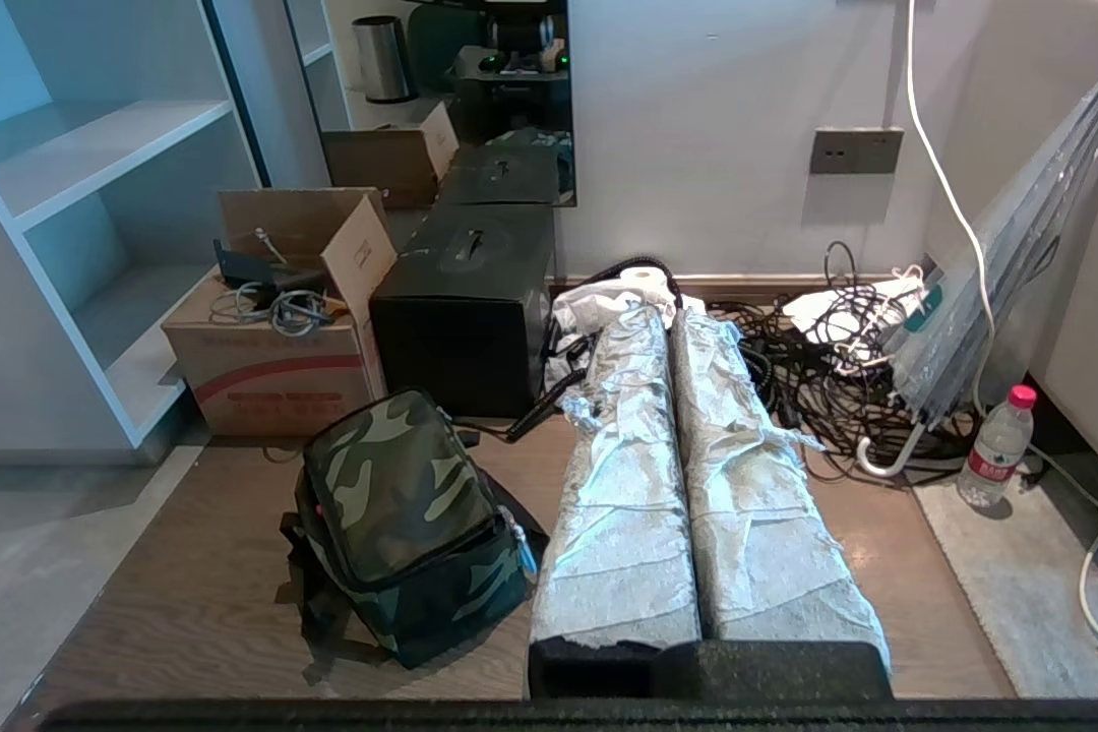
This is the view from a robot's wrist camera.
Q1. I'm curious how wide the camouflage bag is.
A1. roughly 12.3 in

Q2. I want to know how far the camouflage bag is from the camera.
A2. roughly 29.5 in

